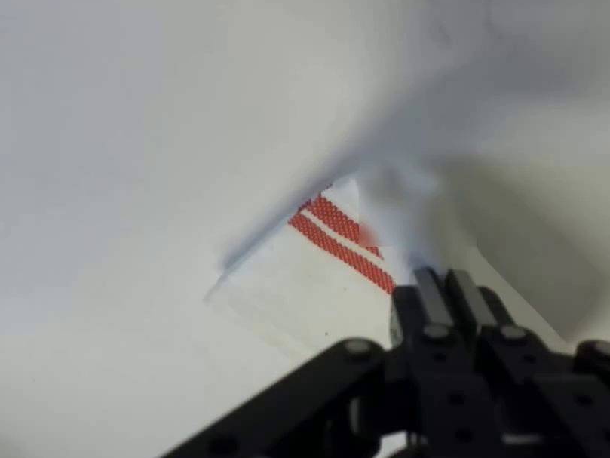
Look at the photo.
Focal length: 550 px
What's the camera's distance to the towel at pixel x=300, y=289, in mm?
288

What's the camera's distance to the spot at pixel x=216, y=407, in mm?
372

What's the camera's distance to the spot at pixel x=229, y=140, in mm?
241

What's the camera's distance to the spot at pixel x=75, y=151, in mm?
262

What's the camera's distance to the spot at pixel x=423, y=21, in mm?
195

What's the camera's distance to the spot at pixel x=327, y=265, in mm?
274

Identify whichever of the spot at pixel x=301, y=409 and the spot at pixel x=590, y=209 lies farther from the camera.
spot at pixel x=590, y=209

